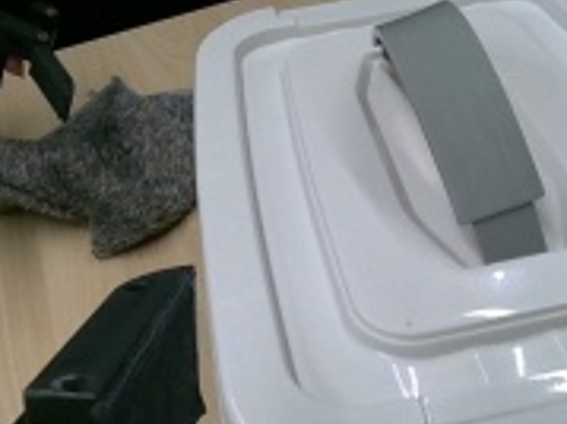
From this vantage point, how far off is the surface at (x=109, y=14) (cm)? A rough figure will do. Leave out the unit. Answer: 116
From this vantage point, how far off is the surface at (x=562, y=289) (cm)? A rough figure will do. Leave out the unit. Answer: 17
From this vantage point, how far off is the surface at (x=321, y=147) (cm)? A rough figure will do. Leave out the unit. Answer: 23
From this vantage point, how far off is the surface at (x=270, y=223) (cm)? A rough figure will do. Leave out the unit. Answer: 21
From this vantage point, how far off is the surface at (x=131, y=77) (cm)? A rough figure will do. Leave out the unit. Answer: 58
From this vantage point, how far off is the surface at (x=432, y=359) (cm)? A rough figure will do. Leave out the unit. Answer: 17
